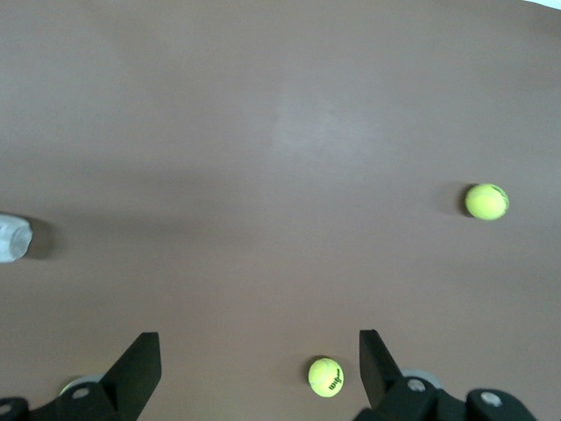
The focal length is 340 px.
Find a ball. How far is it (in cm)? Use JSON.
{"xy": [326, 379], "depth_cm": 63.3}
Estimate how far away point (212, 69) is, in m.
0.567
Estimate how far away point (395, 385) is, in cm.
10.8
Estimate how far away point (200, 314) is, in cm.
64.9
